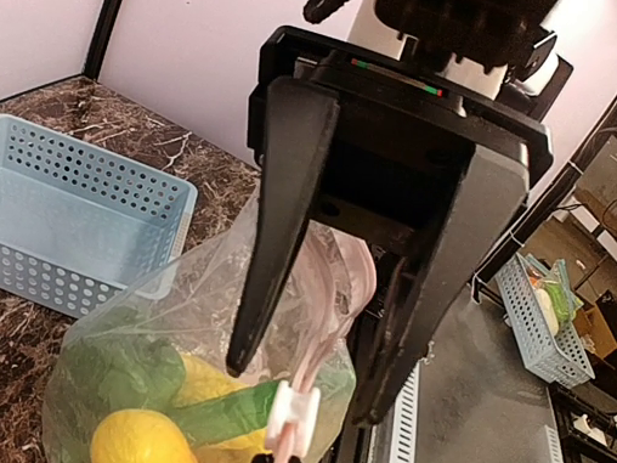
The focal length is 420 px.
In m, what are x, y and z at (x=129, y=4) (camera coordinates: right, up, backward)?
(-0.381, 0.507, -0.765)

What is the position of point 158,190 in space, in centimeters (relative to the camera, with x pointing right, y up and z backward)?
(-19.3, 5.5, -51.3)

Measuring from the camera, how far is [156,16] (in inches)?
30.23

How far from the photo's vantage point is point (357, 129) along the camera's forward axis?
12.3 centimetres

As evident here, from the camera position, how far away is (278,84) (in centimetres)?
11.0

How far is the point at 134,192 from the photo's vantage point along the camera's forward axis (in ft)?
1.677

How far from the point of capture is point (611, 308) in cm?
290.6

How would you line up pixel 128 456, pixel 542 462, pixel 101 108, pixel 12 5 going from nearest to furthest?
pixel 128 456 → pixel 12 5 → pixel 542 462 → pixel 101 108

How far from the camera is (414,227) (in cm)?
14.9

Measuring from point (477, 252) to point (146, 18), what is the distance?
90.1cm

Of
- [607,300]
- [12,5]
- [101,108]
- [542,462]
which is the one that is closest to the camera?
[12,5]

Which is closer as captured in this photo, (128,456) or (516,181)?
(516,181)

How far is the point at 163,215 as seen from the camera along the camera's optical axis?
1.746ft

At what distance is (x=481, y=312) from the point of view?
835mm

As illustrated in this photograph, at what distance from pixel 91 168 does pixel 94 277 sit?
0.214m

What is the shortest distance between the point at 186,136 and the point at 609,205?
0.900 m

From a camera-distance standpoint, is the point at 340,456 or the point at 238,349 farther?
the point at 340,456

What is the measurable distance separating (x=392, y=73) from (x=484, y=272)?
86.4 centimetres

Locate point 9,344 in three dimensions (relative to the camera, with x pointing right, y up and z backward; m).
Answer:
(-0.283, -0.106, -0.314)

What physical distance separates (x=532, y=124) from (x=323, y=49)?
0.074 meters

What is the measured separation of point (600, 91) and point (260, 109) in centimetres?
84.2

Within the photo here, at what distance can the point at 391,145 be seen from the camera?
12.3cm

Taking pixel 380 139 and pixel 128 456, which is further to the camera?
pixel 128 456
